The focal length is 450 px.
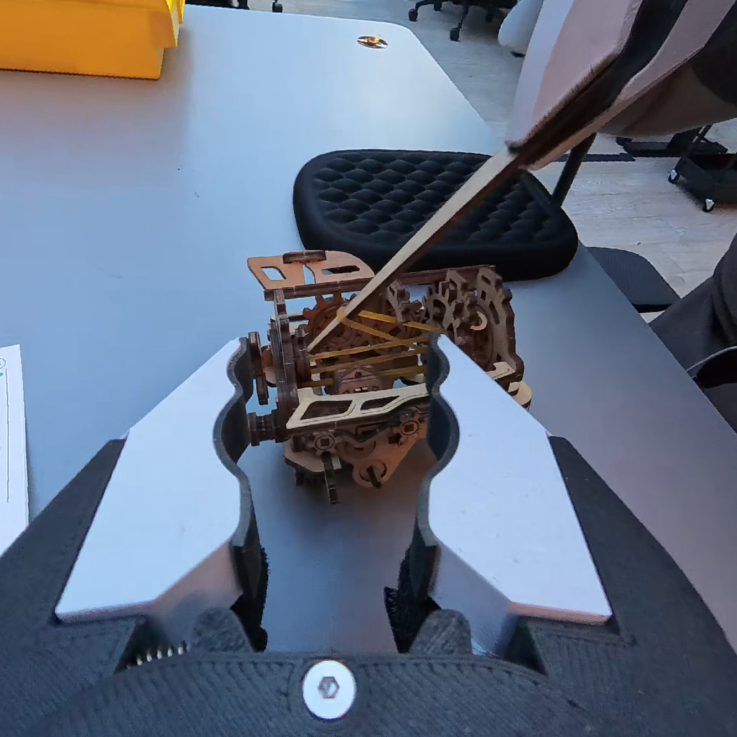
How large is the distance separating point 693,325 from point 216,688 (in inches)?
14.66

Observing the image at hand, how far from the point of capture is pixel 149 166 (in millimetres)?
300

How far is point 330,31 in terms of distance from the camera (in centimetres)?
52.4

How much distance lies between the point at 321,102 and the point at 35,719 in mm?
454

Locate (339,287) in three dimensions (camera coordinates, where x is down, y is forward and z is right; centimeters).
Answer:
(-2.7, 15.1, -1.1)

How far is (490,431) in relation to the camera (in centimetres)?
9.4

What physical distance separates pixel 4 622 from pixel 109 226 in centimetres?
25.4

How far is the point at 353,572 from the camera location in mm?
162

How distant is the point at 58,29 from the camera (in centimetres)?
33.4

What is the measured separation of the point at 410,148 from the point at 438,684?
0.39 m

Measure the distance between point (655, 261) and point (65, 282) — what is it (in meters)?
1.93

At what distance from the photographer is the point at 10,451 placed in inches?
6.47

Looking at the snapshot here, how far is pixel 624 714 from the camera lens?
0.05 m

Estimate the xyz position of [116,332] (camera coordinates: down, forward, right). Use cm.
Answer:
(-1.7, 21.0, -12.4)

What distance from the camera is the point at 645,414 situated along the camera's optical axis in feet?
0.77

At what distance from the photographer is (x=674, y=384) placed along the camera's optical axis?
0.831ft

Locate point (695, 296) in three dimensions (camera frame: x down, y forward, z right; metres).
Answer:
(-0.053, 0.347, 0.239)
